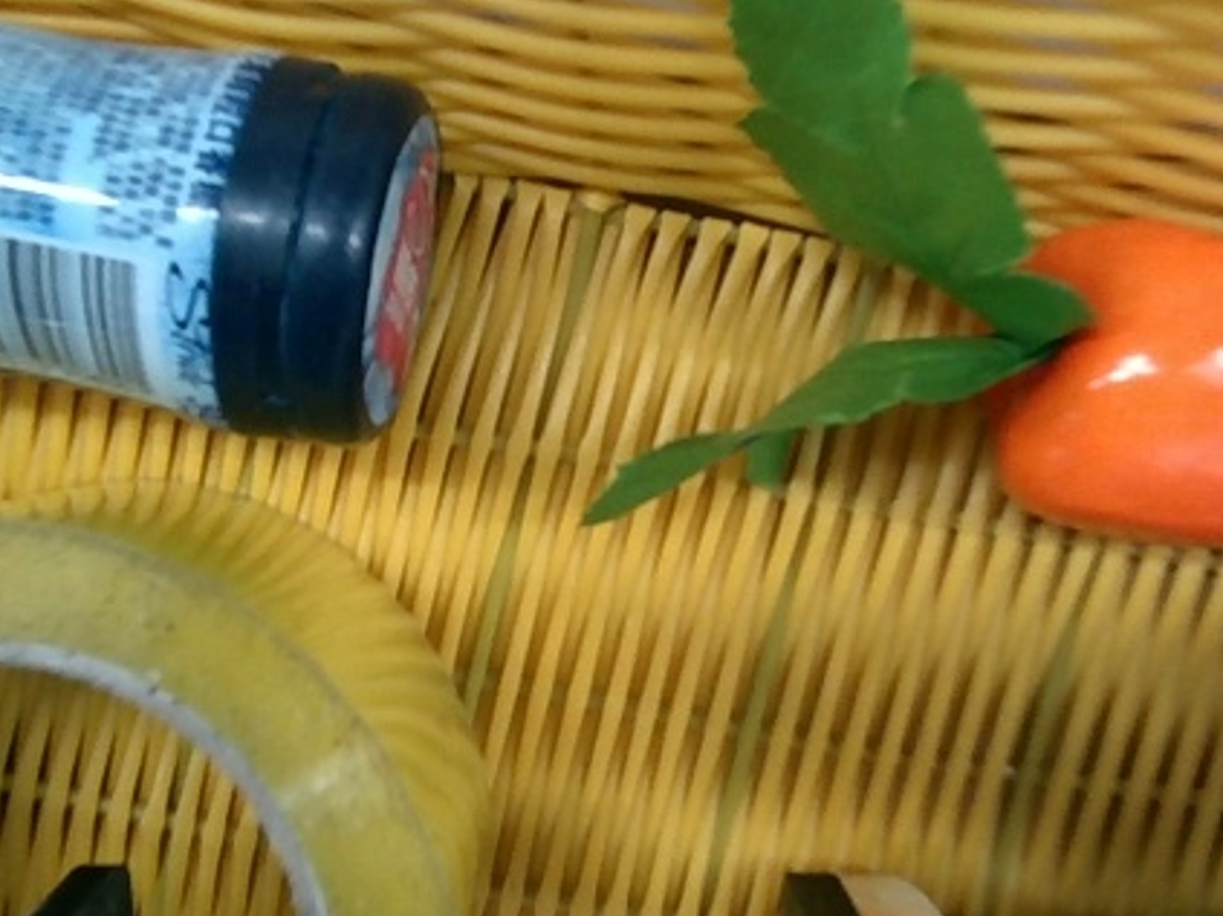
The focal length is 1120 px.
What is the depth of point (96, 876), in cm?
14.4
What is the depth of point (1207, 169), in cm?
14.1
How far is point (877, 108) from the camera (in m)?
0.129
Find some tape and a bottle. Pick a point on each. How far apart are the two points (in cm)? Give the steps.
Tape: pixel (368, 764), depth ≈ 13.6 cm
Bottle: pixel (44, 197), depth ≈ 12.6 cm
Gap across the image ≈ 7.5 cm
Depth gap = 13.6 − 12.6 = 1.0 cm
Distance = √(gap across the image² + depth gap²) = √(7.5² + 1.0²) = 7.6 cm
